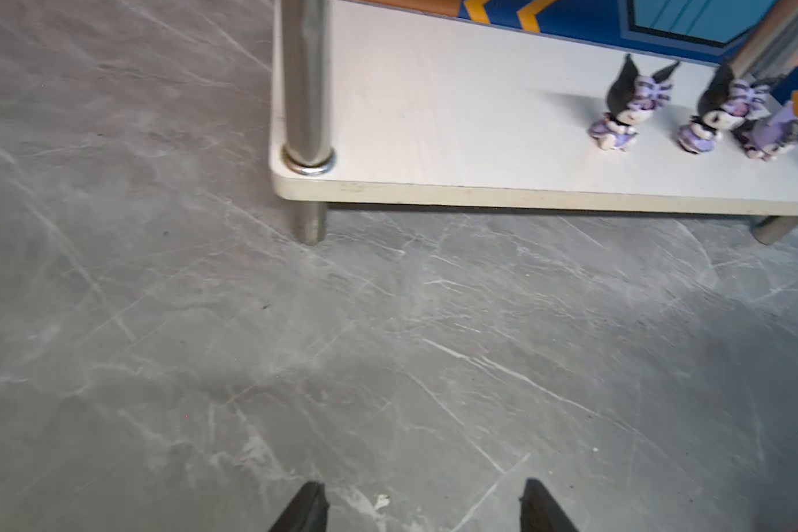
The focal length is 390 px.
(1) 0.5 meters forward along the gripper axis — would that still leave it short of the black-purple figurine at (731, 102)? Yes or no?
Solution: no
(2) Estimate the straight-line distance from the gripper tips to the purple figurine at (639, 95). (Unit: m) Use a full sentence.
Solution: Distance from the claw tips to the purple figurine at (639, 95) is estimated at 0.28 meters.
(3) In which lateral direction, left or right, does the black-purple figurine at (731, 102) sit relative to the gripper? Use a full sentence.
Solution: The side of the gripper that the black-purple figurine at (731, 102) is on is the right.
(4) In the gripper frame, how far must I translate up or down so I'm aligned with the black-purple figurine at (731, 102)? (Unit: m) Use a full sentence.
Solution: The gripper-frame vertical offset from the gripper line to the black-purple figurine at (731, 102) comes out to 0.07 meters up.
